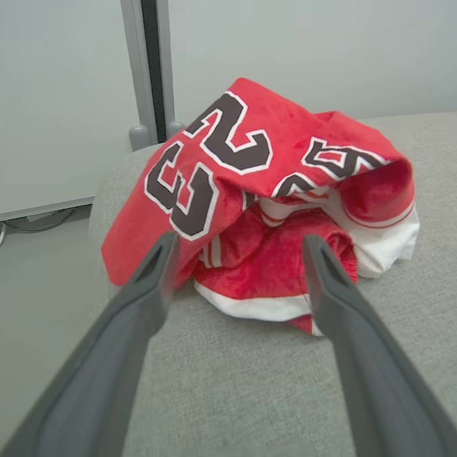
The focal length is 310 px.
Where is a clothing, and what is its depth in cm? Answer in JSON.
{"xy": [273, 173], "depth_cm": 16.2}
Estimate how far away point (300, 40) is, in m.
0.626
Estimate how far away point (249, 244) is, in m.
0.197
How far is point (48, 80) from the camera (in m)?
0.520
